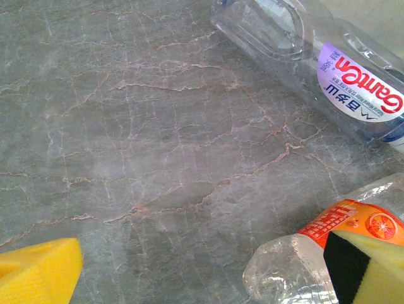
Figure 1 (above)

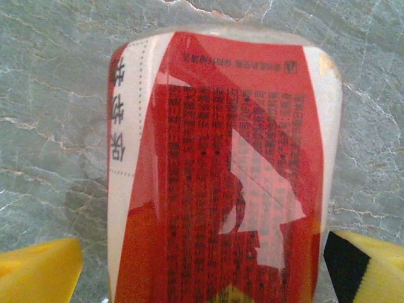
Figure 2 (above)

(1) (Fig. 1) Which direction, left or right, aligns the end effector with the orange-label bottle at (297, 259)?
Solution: To grasp the orange-label bottle at (297, 259), the jaws have to slide right.
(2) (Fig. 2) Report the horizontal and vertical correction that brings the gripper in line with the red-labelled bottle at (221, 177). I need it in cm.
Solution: To center the red-labelled bottle at (221, 177) on the tool axis, the gripper moves 0.4 centimetres to the right and 4.3 centimetres up.
